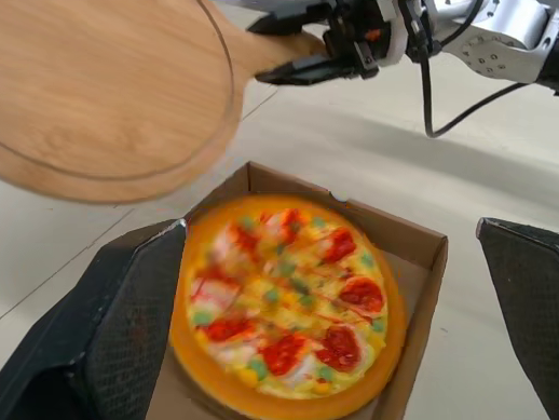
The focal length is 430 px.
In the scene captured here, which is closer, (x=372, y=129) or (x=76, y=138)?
(x=76, y=138)

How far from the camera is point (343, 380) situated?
0.258 m

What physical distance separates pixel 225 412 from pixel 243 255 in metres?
0.103

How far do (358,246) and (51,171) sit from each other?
208 millimetres

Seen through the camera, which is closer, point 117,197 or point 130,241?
point 130,241

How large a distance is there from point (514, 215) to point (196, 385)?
315 mm

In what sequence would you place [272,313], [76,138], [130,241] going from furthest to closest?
[272,313] → [76,138] → [130,241]

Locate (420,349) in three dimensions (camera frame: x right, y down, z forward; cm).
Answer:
(8.3, 8.2, 25.2)

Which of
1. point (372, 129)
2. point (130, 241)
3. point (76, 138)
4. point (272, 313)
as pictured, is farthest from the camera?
point (372, 129)

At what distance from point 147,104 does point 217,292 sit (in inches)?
5.12

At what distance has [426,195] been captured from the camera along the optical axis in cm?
41.5

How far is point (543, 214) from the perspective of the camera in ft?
1.289

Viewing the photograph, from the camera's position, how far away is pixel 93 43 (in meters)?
0.239

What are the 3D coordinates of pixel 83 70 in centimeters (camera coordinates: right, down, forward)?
(-10.6, -7.5, 23.1)

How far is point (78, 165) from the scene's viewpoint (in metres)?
0.215

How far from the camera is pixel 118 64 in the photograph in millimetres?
243

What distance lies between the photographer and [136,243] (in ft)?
0.257

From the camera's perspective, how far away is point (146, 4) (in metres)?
0.265

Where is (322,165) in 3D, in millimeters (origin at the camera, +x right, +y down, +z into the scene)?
(45, -47, 449)

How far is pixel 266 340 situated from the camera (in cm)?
27.3

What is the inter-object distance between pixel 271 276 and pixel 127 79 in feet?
0.527

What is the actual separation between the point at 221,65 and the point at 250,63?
25 millimetres

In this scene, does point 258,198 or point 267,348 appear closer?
point 267,348
